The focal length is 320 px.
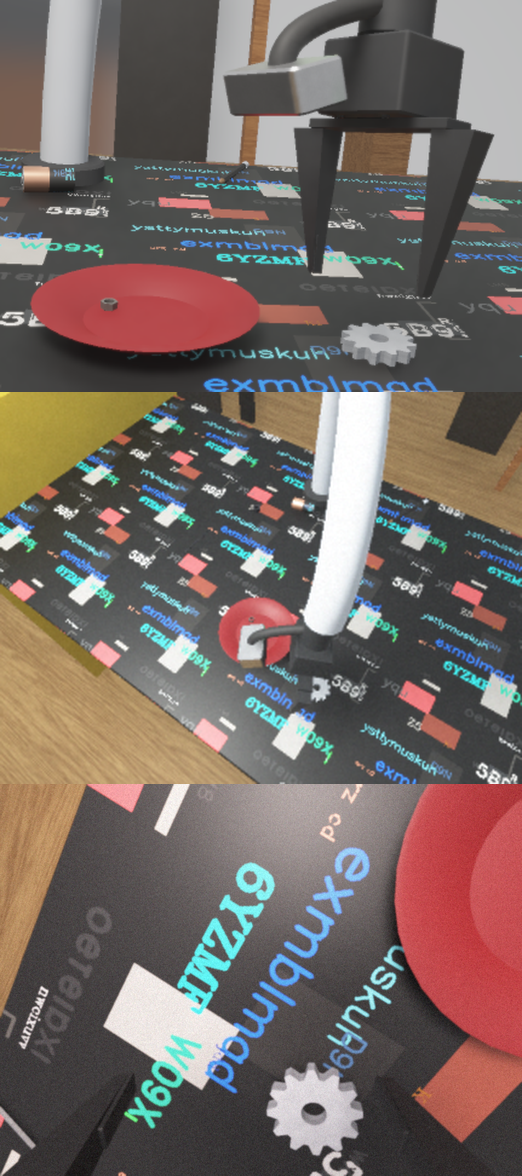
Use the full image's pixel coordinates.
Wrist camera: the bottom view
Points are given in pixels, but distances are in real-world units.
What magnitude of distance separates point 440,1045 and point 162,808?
0.171 m

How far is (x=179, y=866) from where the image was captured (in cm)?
15.5

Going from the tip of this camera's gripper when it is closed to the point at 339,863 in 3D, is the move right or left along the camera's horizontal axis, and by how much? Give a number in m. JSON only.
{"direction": "right", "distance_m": 0.037}

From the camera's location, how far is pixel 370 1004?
0.504 feet

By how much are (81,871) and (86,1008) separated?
0.240ft

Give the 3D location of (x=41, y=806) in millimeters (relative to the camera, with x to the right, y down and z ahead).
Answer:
(-690, -544, 1015)

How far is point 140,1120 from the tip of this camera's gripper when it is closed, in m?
0.119

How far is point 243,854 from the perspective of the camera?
0.149 metres

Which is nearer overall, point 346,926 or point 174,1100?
point 346,926

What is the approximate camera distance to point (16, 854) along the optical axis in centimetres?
106.4

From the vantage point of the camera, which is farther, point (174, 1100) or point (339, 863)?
point (174, 1100)

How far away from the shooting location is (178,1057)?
0.177 metres

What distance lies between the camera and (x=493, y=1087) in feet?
0.499

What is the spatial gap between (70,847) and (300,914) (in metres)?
0.120

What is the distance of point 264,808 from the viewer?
0.469 ft

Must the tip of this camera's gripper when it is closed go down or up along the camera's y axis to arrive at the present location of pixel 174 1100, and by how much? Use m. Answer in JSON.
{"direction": "down", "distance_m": 0.035}

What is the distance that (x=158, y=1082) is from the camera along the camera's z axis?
183 mm

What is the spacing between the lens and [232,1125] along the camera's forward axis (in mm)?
181

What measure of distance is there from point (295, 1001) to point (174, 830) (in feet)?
0.326

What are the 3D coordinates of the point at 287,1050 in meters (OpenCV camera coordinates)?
(0.014, 0.036, 0.166)

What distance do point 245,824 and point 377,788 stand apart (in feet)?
0.188

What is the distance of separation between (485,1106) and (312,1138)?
0.084 m

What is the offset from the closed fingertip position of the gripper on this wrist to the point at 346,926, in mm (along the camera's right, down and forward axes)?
(41, -58, 41)

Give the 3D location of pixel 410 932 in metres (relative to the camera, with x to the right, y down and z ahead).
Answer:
(0.060, -0.019, 0.129)

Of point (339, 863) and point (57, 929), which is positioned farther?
point (57, 929)
